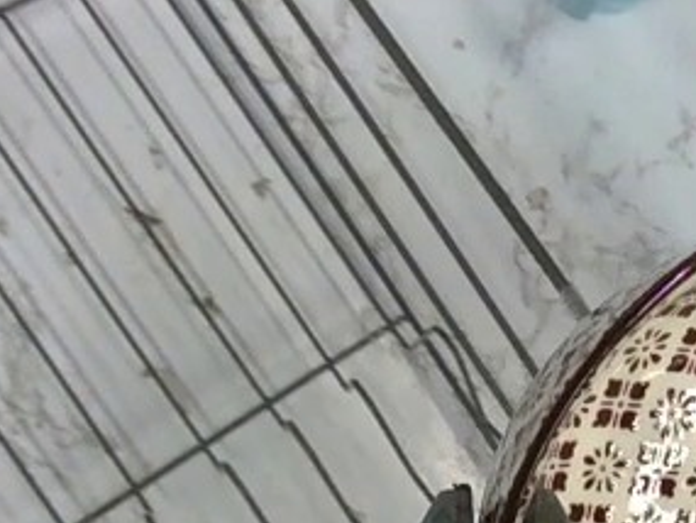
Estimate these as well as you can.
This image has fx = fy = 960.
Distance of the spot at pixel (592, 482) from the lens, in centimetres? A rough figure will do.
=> 17
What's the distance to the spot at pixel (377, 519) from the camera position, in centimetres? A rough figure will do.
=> 41
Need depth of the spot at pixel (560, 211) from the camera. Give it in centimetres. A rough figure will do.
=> 46
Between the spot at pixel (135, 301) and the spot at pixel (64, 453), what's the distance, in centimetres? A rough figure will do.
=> 7
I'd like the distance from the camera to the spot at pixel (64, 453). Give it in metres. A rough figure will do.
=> 0.41
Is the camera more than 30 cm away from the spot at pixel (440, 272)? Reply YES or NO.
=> YES
